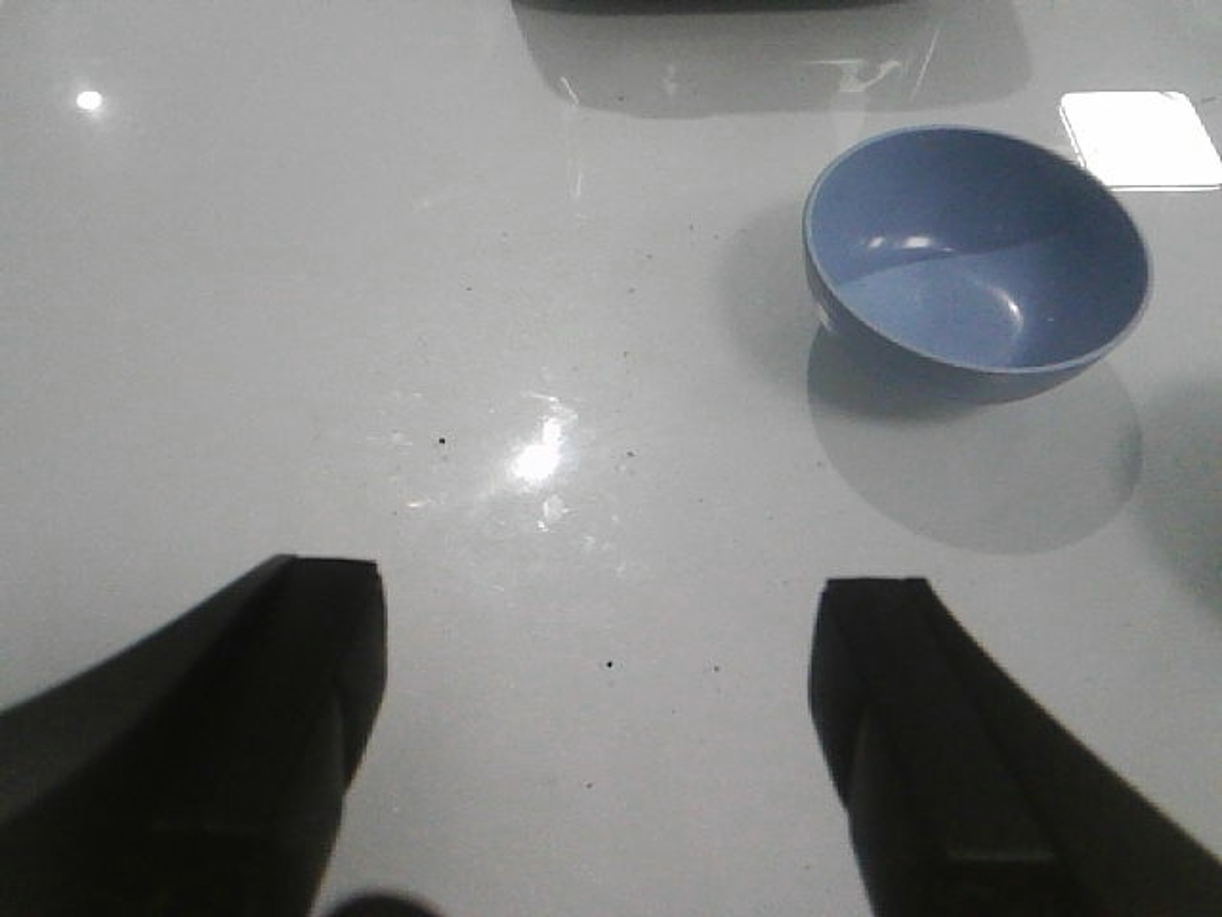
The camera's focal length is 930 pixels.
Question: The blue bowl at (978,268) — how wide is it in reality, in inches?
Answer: Approx. 5.2 in.

